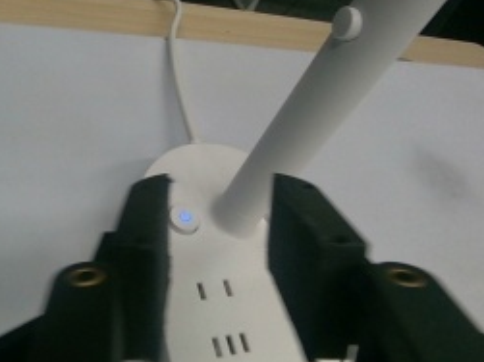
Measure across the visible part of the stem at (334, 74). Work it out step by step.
Physical size: about 2.1 cm
Opposite edges: (315, 57), (361, 97)
Size in pixels = sqrt((361 - 315)^2 + (97 - 57)^2) = 61 px
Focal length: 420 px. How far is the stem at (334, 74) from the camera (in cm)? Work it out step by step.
Distance = focal length * physical size / size in pixels = 420 * 2.1 / 61 = 14.5 cm
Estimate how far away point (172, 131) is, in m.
0.283
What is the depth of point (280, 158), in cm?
16.7
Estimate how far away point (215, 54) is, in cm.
35.5
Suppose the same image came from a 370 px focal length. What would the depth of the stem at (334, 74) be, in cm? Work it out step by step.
Distance = focal length * physical size / size in pixels = 370 * 2.1 / 61 = 12.7 cm
